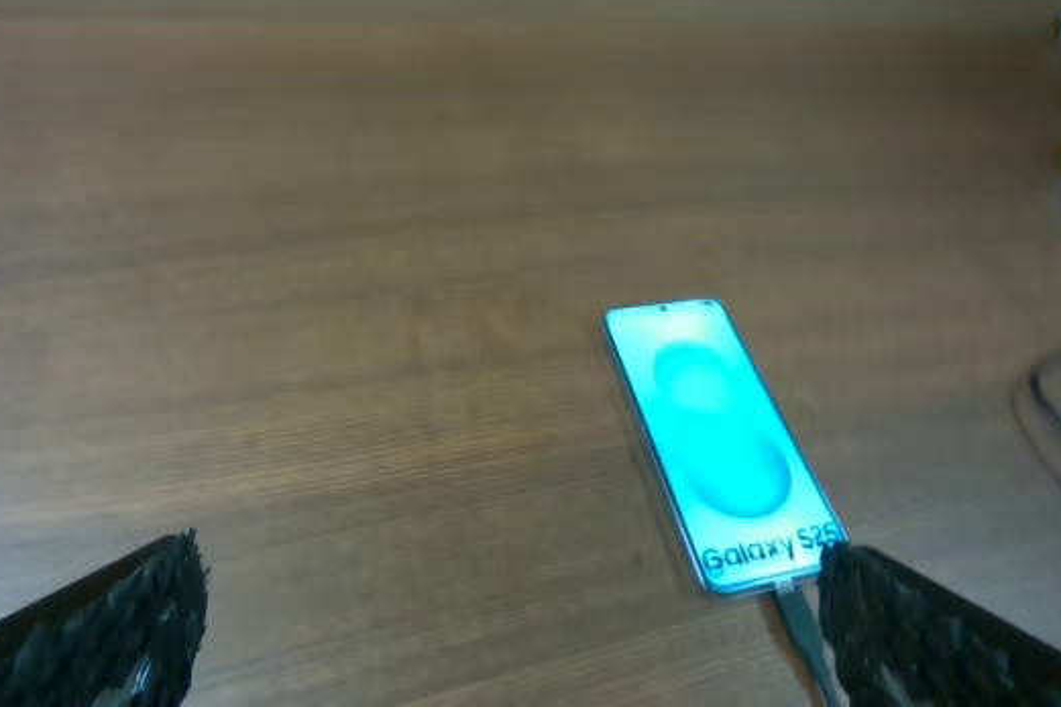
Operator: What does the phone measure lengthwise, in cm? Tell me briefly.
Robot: The maximum extent of the phone is roughly 14.7 centimeters.
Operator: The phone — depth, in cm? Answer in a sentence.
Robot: Judging by eye, the phone is 28.5 centimeters from the camera.
